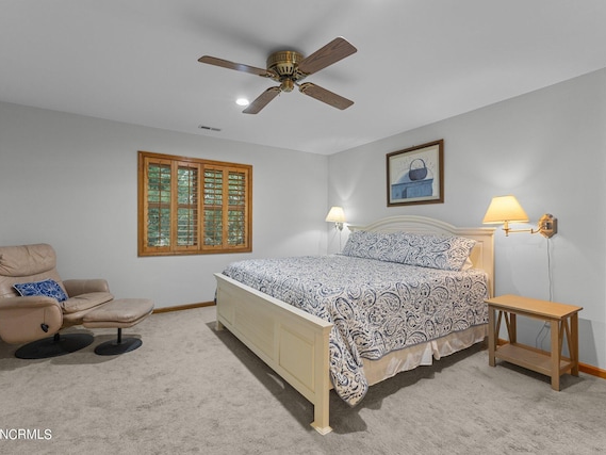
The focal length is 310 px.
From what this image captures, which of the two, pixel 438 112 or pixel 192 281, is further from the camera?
pixel 192 281

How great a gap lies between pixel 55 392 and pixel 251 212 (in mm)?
3312

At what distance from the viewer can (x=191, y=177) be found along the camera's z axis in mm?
4551

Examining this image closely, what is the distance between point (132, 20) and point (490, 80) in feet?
9.61

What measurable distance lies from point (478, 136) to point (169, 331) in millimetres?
4123

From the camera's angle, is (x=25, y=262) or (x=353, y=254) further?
(x=353, y=254)

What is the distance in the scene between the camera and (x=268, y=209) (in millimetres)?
5271

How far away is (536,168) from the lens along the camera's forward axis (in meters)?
3.08

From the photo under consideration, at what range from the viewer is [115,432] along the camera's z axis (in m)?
1.86

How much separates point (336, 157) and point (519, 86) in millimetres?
3119

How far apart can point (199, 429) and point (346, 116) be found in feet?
11.2

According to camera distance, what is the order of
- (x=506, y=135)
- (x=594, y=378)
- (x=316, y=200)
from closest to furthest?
(x=594, y=378), (x=506, y=135), (x=316, y=200)

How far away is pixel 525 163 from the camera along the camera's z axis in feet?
10.3

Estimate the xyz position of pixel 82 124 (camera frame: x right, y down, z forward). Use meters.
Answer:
(-2.70, -1.26, 3.80)

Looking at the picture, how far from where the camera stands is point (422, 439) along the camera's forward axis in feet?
6.03

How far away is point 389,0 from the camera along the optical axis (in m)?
1.84

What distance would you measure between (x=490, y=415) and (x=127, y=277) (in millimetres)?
4100

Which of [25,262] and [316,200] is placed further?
[316,200]

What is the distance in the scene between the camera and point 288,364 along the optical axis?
2293mm

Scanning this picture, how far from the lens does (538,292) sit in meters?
3.06

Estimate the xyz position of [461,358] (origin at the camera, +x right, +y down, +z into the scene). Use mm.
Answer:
(1477, 1221, 2965)

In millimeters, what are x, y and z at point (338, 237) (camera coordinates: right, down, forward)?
(631, 173, 5713)

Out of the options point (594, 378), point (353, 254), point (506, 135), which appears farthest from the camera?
point (353, 254)
